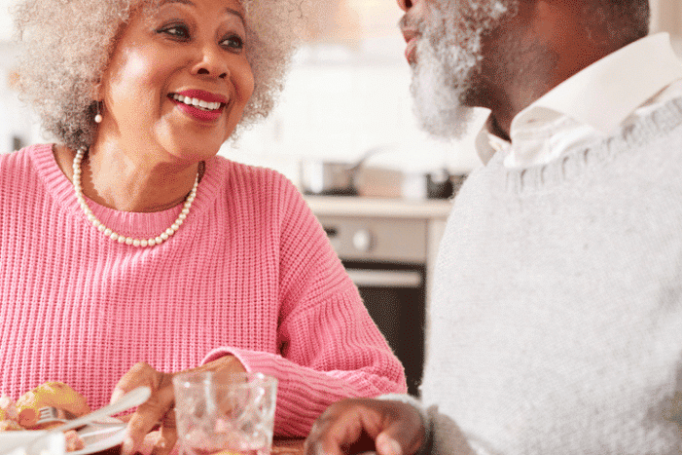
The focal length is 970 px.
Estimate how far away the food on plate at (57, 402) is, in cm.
91.6
